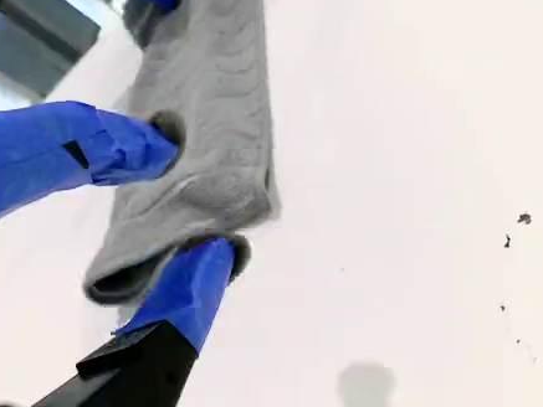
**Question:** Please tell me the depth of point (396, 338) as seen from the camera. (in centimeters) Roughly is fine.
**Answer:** 18

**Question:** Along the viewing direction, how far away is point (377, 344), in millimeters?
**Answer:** 186

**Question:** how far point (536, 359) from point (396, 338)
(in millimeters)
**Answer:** 44

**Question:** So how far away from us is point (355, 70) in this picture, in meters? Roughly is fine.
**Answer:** 0.28

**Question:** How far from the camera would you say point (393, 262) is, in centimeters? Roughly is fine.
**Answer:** 20

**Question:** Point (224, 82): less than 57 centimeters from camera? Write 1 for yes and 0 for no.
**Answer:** 1

